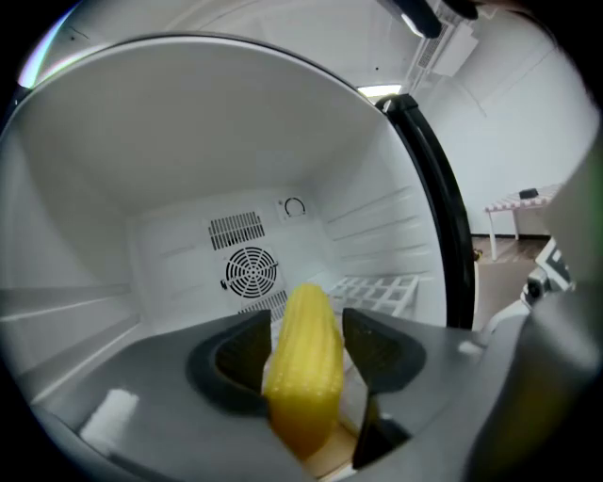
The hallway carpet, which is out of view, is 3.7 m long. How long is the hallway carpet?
3.7 m
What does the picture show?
A gripper holds a yellow corn cob in front of an open, white, fridge-like compartment with vents on its back wall.
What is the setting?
Indoors, at an open fridge-like compartment
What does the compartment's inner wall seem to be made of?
It seems to be made of white plastic.
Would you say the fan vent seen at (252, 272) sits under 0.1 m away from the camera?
Nope.
